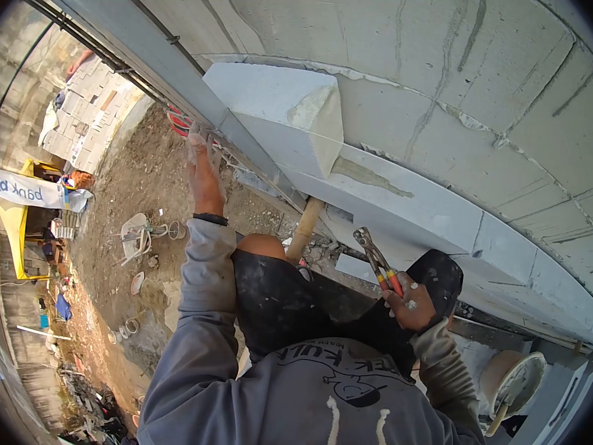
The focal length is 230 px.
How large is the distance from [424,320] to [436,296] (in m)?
0.145

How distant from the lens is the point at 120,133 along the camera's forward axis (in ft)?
15.049

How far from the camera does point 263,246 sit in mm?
377

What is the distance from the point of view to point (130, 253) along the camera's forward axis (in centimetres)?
303.4

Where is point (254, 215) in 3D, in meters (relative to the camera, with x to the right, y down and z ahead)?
(-0.568, -0.094, 3.077)

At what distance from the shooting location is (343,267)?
2.499 meters

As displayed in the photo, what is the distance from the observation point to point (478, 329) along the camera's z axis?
79.70 inches

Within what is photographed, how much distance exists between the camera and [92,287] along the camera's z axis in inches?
146.11

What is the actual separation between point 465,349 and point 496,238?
1.574ft

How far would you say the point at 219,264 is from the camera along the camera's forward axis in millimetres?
342

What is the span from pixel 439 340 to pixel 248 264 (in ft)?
1.121

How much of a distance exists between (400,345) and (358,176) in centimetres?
37.2

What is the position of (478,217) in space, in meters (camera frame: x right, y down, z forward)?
(0.381, -0.008, 0.366)

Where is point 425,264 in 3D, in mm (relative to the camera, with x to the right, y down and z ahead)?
(314, 104, 485)

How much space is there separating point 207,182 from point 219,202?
0.043 m

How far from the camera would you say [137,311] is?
3337 millimetres

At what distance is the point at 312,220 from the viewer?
813 millimetres

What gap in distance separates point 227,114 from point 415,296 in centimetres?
41.1
